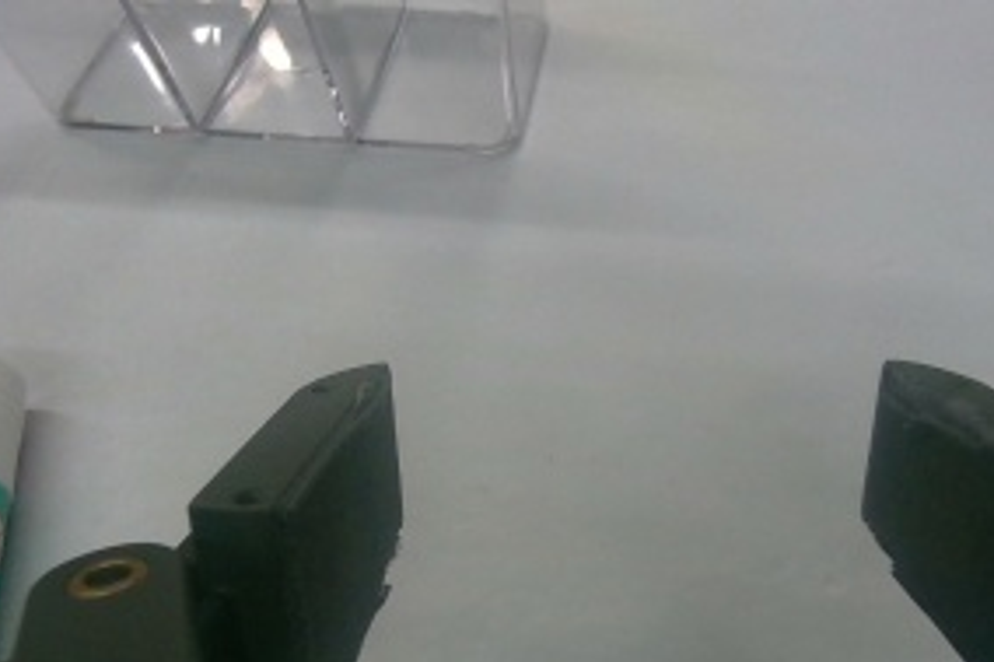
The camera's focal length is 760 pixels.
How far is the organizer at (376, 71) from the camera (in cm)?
21.4
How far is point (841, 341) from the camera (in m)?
0.161
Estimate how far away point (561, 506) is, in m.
0.144
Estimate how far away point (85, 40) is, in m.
0.220
